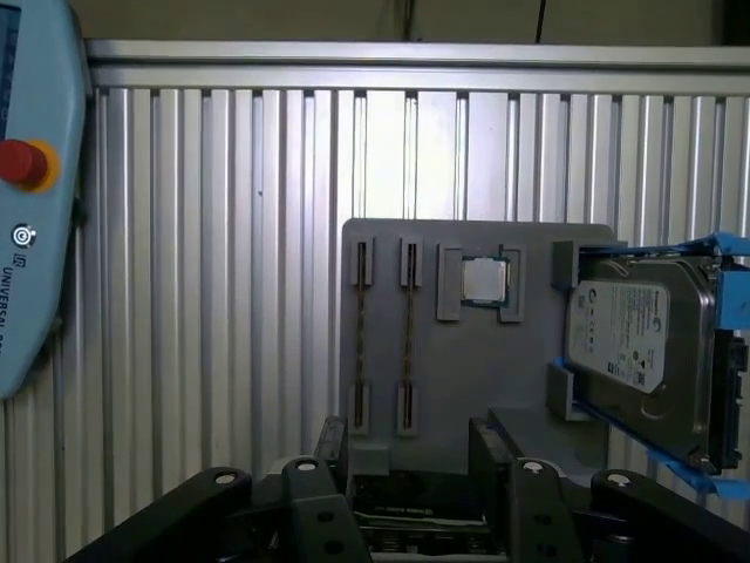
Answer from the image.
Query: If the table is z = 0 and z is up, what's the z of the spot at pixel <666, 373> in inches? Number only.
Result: 5.0
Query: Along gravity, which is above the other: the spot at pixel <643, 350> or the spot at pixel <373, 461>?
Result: spot at pixel <643, 350>
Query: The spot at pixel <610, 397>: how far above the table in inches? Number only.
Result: 3.1
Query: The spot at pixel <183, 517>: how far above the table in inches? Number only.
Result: 10.8
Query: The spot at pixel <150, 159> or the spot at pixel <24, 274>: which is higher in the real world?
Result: spot at pixel <24, 274>
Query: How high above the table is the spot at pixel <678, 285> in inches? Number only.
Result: 5.2
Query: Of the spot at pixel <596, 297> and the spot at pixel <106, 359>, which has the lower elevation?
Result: spot at pixel <106, 359>
